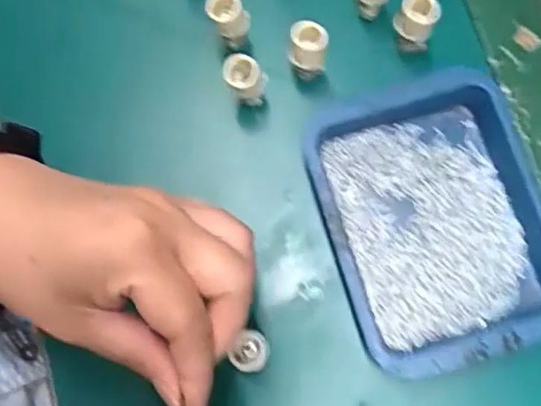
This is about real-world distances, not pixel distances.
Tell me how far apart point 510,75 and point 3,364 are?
1.124 feet

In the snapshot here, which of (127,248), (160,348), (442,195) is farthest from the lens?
(442,195)

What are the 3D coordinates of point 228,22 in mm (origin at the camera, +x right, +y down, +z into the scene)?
(-24, -106, 345)

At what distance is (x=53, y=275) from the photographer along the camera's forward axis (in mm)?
230

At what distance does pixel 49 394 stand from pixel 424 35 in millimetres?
305

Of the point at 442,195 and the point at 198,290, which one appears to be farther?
the point at 442,195

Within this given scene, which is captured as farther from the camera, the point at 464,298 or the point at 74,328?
the point at 464,298

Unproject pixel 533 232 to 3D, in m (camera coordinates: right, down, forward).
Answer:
(0.153, 0.017, 0.344)

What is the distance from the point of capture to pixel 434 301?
1.089 feet

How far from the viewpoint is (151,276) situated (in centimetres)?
22.4

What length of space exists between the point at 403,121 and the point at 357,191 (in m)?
0.053

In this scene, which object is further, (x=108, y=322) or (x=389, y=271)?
(x=389, y=271)

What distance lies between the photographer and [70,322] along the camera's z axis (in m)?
0.242

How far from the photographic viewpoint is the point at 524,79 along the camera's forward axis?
1.204 ft

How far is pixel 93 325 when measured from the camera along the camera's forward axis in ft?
0.795

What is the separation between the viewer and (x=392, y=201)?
0.351 m

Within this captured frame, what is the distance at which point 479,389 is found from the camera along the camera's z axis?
326mm

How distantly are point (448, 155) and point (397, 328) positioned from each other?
0.349 feet

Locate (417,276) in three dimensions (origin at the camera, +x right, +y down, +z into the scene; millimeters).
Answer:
(83, 42, 335)

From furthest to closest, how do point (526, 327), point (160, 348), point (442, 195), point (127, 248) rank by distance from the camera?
point (442, 195), point (526, 327), point (160, 348), point (127, 248)

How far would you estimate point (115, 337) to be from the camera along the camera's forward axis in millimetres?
245

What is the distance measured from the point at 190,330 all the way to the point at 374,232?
144mm

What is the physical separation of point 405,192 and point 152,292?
18.1 cm
